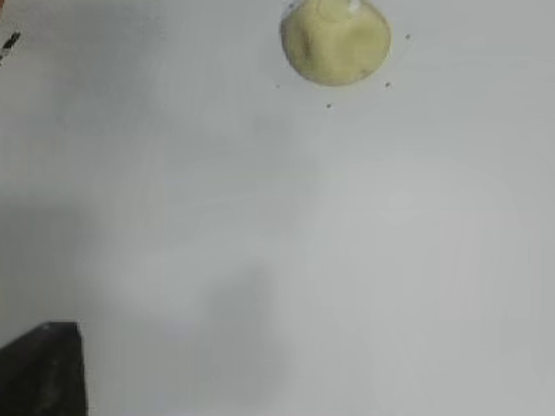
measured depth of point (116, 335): 387mm
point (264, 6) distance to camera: 458mm
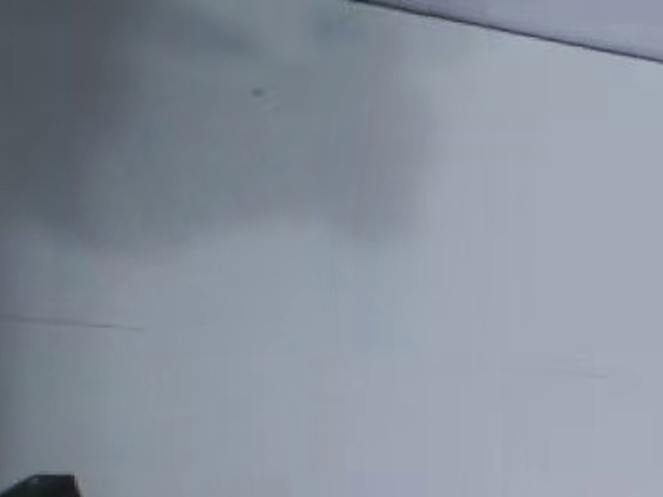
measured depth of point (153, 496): 291mm
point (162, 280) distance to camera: 302mm
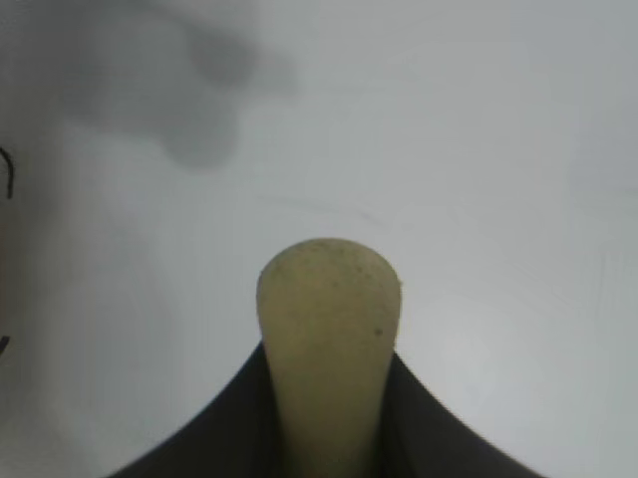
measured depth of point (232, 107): 314mm
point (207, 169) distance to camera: 315mm
